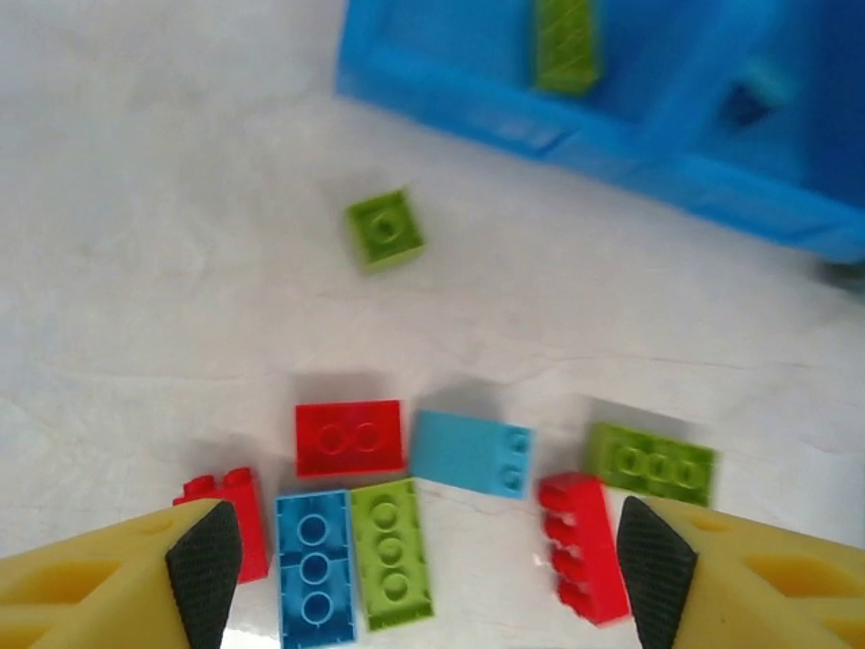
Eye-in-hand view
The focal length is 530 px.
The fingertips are 169mm off the table.
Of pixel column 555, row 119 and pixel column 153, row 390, pixel column 153, row 390 is lower.
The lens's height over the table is 264mm.
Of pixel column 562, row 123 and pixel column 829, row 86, pixel column 562, row 123 is higher.
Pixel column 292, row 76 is 0mm above the table.
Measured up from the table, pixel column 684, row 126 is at 70mm.
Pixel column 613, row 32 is 20mm above the table.
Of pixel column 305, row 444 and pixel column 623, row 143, pixel column 305, row 444 is lower.
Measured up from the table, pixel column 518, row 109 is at 53mm.
